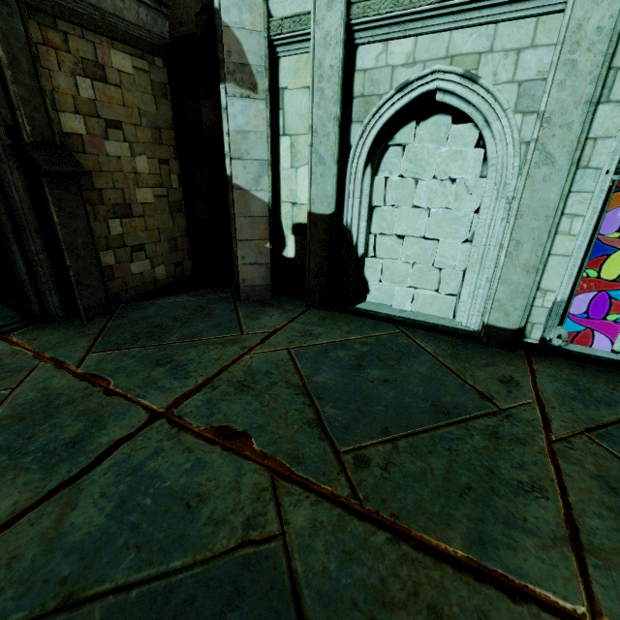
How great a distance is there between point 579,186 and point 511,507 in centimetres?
431

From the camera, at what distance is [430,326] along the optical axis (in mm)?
5801

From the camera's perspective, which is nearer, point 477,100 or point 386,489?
point 386,489

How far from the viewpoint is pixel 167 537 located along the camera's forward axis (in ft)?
7.94

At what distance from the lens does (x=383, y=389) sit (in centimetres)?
418

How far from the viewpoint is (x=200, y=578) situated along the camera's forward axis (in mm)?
2174

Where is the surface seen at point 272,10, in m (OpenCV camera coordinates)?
(-0.63, -5.09, 5.26)

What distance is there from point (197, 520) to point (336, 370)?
257cm

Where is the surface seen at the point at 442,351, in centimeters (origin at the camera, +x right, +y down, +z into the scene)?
(221, 69, 518)

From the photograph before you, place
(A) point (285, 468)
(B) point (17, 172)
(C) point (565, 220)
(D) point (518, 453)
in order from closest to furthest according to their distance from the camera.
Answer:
(A) point (285, 468)
(D) point (518, 453)
(C) point (565, 220)
(B) point (17, 172)

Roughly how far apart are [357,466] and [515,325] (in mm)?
3740

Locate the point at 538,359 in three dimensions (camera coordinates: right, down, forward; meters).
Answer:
(3.67, 0.80, 4.99)

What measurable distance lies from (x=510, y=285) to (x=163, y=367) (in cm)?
547

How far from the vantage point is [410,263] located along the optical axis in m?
6.22

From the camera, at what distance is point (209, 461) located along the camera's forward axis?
3072 millimetres

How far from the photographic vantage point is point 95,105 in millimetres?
5602

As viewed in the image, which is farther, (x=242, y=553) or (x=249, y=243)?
(x=249, y=243)

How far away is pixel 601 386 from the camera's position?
438 cm

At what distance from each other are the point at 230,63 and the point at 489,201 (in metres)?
5.02

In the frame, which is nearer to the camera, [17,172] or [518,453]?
[518,453]

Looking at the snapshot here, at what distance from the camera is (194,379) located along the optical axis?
14.1 ft

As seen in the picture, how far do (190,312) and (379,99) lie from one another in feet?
17.2

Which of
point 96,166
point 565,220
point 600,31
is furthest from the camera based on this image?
point 96,166
